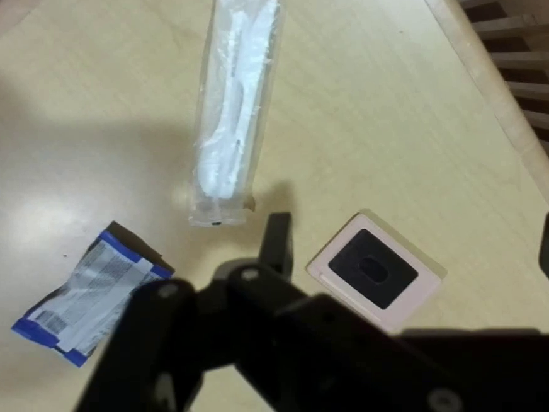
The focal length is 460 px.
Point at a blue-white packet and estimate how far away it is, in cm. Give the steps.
Pixel: (98, 295)
Opposite edges: (47, 347), (146, 243)
Size in the image = sqrt((146 - 47)**2 + (347 - 243)**2) = 144 px
Physical size ~ 14.1 cm
Depth = focal length * physical size / size in the image = 460 * 14.1 / 144 = 45.0 cm
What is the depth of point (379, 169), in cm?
41.6
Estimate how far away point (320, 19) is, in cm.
36.9
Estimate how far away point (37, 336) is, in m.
0.431
